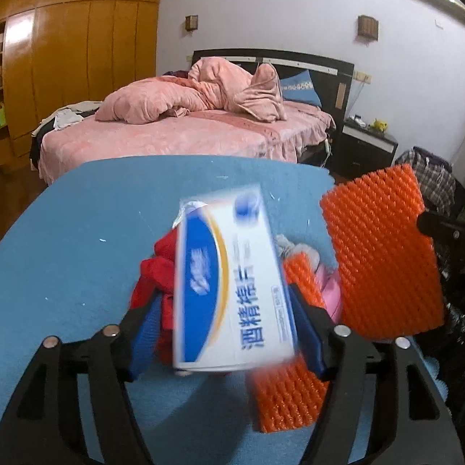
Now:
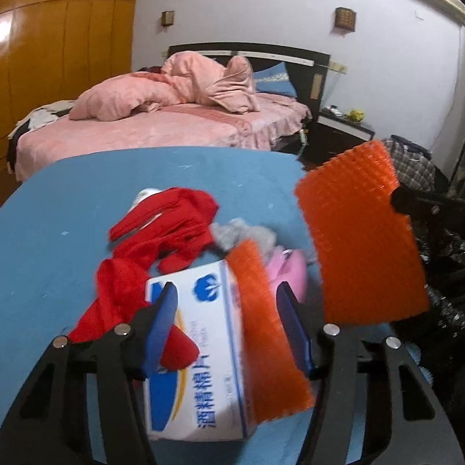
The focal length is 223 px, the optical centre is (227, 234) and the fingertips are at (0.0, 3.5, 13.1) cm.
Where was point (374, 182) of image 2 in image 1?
[403, 204]
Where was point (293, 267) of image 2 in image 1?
[334, 284]
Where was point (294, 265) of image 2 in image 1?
[334, 282]
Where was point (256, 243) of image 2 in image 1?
[306, 263]
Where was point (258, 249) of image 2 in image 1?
[308, 268]
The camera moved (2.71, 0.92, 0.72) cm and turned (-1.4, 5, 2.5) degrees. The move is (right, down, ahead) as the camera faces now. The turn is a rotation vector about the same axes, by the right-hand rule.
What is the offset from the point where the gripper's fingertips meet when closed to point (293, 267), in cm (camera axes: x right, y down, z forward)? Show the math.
In image 1: (334, 284)
Lens distortion: too large to triangulate
Depth by eye ≈ 19.2 cm
Right of the camera ≈ 5.9 cm
Down from the camera ≈ 2.9 cm
From the fingertips = (right, down, depth) − fingertips = (5.9, 2.9, 19.2) − (0.0, 3.5, 13.1) = (5.9, -0.6, 6.1) cm
Between the fingers? no
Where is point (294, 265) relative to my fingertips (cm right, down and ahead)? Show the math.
In image 1: (334, 282)
Lens distortion: too large to triangulate
Depth by eye ≈ 19.4 cm
Right of the camera ≈ 6.1 cm
Down from the camera ≈ 2.8 cm
From the fingertips = (right, down, depth) − fingertips = (6.1, 2.8, 19.4) − (0.0, 3.5, 13.1) = (6.1, -0.7, 6.3) cm
Between the fingers? no
